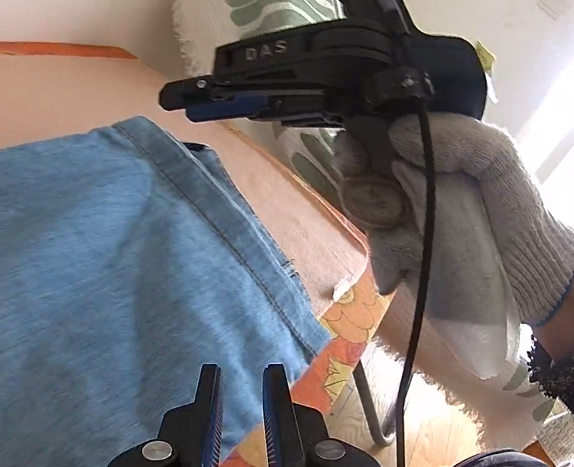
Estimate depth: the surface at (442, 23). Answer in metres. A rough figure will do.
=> 1.23 metres.
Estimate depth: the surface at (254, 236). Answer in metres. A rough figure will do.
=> 0.27 metres.
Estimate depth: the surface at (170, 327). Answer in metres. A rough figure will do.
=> 0.19 metres.
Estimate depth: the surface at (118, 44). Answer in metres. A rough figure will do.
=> 0.65 metres.
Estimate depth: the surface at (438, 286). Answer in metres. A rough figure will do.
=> 0.19 metres.
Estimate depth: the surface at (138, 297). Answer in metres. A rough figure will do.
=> 0.20 metres.
